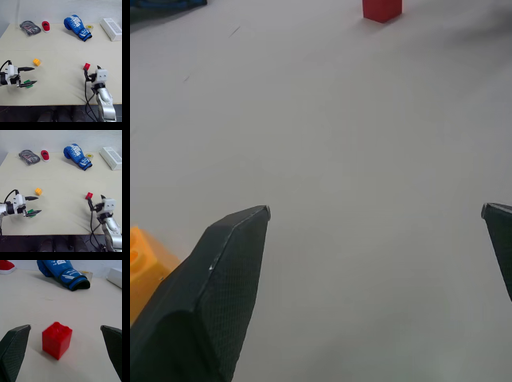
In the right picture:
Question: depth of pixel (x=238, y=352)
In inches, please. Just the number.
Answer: 2.9

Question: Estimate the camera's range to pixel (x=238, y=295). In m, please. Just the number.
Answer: 0.073

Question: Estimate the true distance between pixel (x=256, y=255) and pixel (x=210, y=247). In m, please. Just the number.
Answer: 0.020

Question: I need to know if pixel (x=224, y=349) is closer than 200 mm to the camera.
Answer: yes

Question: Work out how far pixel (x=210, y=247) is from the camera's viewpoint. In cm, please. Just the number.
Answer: 6.9

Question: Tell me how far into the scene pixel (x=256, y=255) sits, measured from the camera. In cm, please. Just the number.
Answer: 8.7

